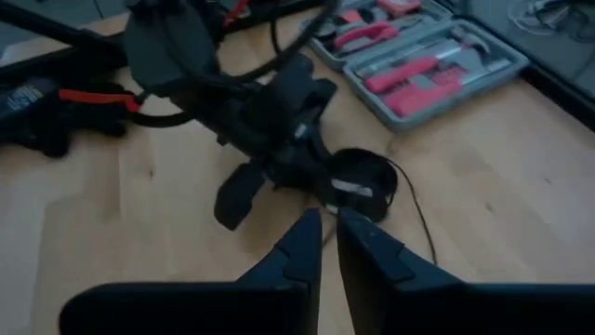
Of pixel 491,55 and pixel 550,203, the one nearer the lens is pixel 550,203.
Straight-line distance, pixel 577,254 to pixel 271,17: 485 millimeters.
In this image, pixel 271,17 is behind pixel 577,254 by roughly 227 millimeters.
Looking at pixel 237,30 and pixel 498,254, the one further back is pixel 237,30.
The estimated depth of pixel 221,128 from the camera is 279 millimeters.
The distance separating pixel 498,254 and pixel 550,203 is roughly 81 millimeters.
